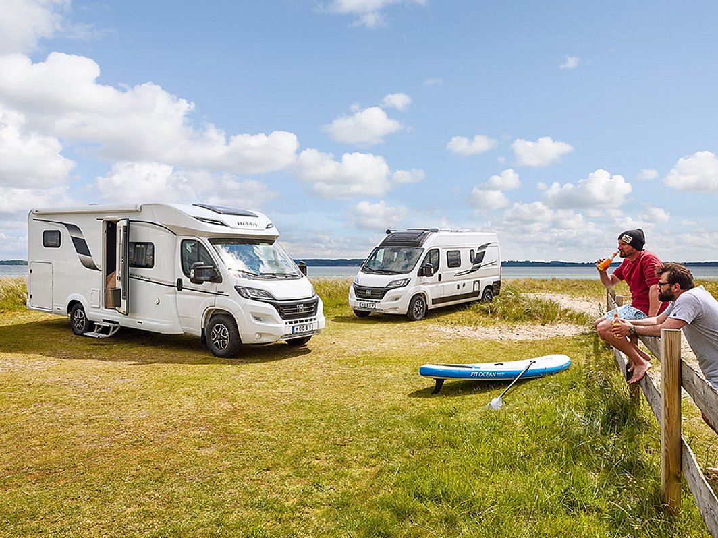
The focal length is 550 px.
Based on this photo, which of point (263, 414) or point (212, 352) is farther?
point (212, 352)

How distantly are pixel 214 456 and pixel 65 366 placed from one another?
17.2ft

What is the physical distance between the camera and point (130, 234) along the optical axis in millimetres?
10676

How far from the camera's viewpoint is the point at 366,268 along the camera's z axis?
15575 millimetres

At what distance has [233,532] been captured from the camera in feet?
12.1

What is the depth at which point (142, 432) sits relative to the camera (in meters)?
5.69

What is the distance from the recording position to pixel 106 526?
150 inches

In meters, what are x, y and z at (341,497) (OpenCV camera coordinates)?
(-0.13, 1.73, 4.16)

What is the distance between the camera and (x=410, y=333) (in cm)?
1284

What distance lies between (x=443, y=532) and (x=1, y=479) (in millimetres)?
3711

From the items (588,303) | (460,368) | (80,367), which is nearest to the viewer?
(460,368)

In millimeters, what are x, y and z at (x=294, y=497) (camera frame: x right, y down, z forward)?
(-492, 1749, 4204)

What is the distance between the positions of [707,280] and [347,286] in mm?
20082

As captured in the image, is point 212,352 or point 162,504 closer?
point 162,504

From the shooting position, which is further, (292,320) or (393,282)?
(393,282)

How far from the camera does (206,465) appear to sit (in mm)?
4826

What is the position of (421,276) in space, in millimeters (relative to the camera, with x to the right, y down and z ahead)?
(1695, 216, 15024)

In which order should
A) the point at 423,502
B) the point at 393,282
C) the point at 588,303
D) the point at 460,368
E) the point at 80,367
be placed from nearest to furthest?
the point at 423,502, the point at 460,368, the point at 80,367, the point at 393,282, the point at 588,303

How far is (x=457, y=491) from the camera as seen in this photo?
4.04 m

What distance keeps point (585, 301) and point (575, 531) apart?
1882 centimetres

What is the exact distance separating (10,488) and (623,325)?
552 centimetres

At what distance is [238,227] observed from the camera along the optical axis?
32.9ft

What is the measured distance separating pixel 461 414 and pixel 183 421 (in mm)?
3075
